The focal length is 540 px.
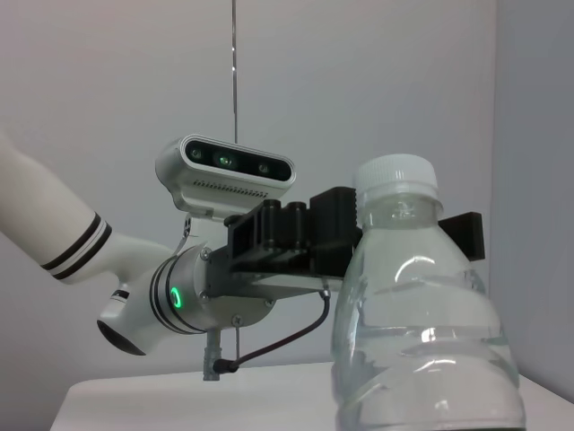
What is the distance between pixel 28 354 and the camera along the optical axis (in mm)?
731

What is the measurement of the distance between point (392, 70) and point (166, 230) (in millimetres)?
393

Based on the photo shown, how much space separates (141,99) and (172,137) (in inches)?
2.50

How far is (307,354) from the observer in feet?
2.643

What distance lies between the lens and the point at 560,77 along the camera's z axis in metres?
0.669

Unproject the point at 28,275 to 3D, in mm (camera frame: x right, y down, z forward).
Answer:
(-348, 77, 721)

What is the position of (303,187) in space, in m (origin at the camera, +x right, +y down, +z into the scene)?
(0.015, -0.043, 0.779)

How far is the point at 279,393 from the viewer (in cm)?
68.7

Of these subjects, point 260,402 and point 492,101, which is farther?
point 492,101

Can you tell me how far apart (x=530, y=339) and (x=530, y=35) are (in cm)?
41.1

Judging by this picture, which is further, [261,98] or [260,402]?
[261,98]

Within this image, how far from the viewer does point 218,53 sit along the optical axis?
2.418ft

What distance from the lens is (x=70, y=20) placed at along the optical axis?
0.700 meters

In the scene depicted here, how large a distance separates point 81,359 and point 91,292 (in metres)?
0.093

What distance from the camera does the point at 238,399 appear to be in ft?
2.198

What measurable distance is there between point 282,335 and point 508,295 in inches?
13.32

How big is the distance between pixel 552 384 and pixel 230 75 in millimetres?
593

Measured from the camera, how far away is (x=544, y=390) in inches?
28.07

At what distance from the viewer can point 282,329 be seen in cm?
79.6

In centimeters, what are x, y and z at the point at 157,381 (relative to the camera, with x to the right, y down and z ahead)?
(-18.1, 21.9, 73.0)

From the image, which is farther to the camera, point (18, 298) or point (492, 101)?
point (492, 101)
